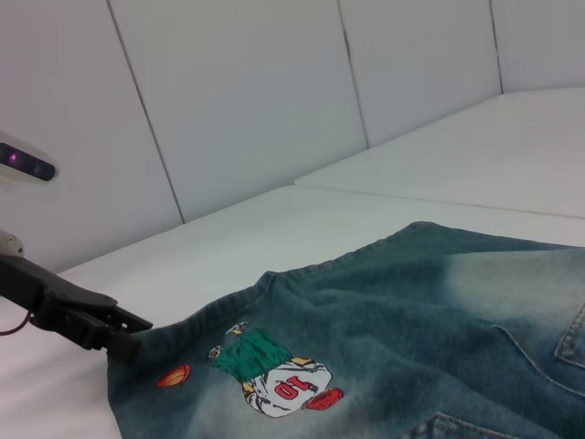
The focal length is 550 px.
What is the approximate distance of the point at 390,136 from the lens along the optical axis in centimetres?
109.9

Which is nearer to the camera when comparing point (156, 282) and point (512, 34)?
point (156, 282)

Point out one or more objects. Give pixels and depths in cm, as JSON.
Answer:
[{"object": "purple light", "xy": [13, 157], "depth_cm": 77.0}]

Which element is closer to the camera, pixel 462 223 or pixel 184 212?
pixel 462 223

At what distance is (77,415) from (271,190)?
23.39 inches

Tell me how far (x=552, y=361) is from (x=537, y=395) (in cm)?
6.2

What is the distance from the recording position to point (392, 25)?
105.9 cm

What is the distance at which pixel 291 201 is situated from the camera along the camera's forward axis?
858mm

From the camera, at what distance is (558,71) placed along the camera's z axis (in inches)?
44.07

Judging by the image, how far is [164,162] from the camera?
0.88 m

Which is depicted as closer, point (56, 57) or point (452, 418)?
point (452, 418)

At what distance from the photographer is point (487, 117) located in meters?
1.07

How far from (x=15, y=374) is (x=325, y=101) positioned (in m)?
0.68

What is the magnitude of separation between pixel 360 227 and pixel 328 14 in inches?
19.51

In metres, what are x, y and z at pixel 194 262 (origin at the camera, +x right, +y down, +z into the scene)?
(-0.130, 0.053, 0.694)

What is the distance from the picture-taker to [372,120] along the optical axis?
42.08 inches

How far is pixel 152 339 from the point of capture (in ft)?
1.49

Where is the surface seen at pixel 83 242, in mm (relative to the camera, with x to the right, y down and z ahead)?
(-321, 33, 838)
